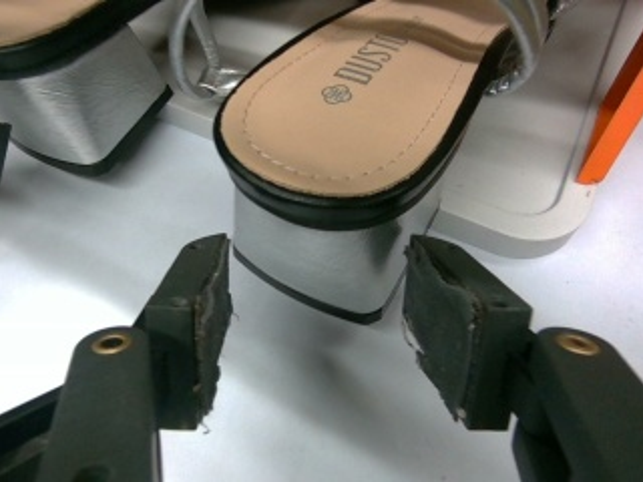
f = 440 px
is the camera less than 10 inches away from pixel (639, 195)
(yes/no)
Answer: yes
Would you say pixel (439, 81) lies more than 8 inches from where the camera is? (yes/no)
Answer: no
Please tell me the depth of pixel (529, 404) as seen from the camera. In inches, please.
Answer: approximately 2.7 inches
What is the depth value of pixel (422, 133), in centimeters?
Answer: approximately 10.9 centimeters
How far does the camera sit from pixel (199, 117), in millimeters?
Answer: approximately 171 millimeters
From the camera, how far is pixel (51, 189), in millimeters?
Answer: approximately 166 millimeters
